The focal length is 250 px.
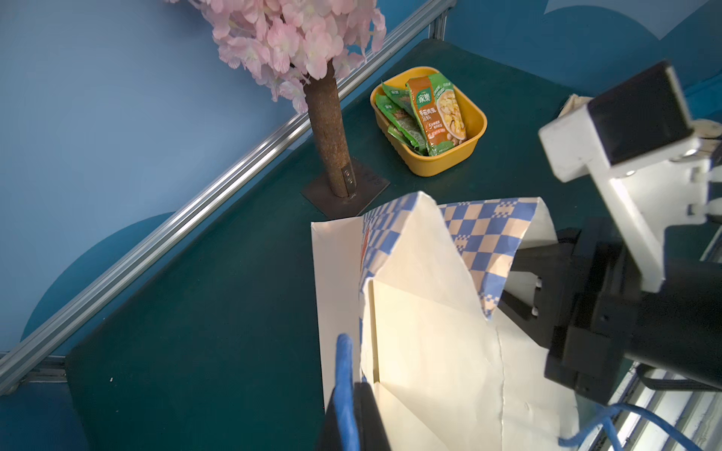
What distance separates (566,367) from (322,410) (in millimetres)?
341

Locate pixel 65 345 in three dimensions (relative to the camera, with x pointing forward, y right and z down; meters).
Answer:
(0.473, -0.549, 0.192)

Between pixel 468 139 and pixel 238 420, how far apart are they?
586 mm

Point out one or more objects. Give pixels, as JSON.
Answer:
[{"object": "blue cord handle", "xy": [346, 363]}]

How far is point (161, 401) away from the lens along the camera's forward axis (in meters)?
0.425

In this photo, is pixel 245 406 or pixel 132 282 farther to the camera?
pixel 132 282

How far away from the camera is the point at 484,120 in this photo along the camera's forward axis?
46.6 centimetres

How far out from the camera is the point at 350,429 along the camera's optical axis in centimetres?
6.5

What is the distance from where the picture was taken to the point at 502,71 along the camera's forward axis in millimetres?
580

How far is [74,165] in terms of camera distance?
14.36 inches

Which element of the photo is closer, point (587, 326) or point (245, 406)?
point (587, 326)

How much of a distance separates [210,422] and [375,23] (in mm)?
569

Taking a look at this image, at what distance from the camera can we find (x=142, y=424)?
414mm

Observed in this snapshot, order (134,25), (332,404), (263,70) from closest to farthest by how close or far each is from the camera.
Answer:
(332,404) < (263,70) < (134,25)

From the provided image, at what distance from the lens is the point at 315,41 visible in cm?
23.3

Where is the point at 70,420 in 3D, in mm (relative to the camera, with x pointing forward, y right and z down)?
(434, -497, 299)

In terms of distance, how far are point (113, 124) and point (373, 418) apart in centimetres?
50.9

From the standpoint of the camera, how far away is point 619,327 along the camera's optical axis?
0.133 m
